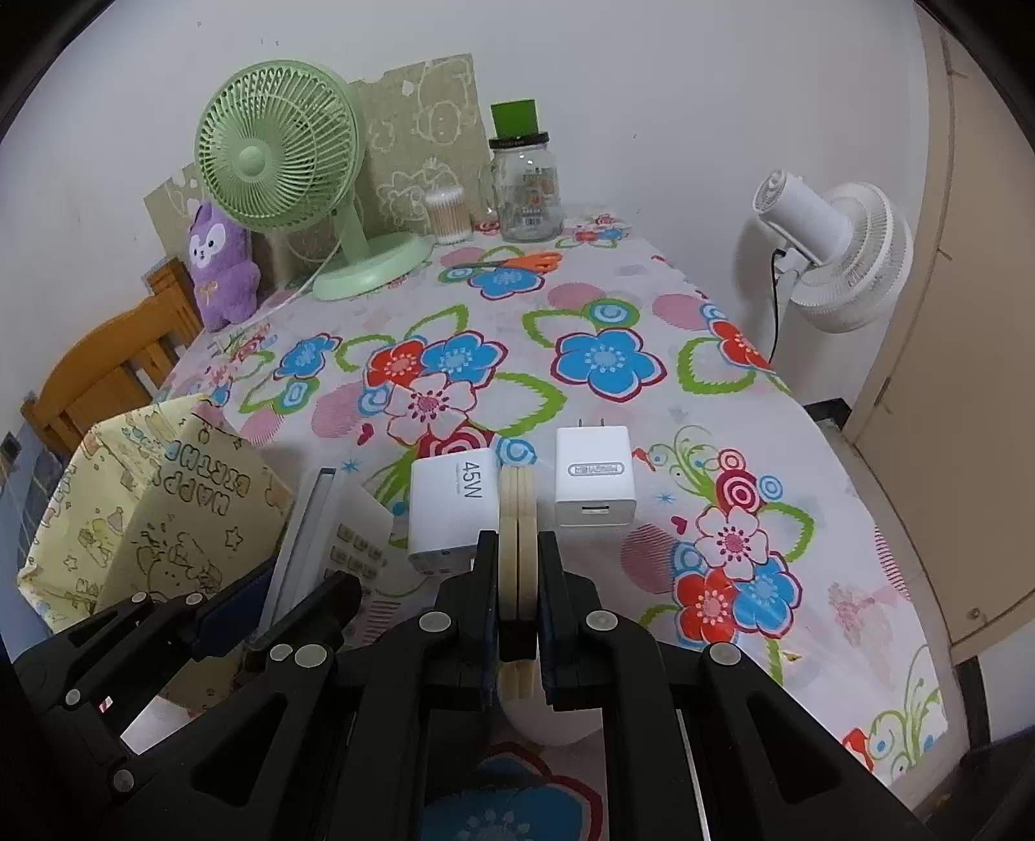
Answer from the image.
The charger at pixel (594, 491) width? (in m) 0.04 m.
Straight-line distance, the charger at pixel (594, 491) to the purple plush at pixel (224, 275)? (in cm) 59 cm.
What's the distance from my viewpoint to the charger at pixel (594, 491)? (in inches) 7 in.
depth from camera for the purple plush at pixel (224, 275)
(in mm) 432 mm.
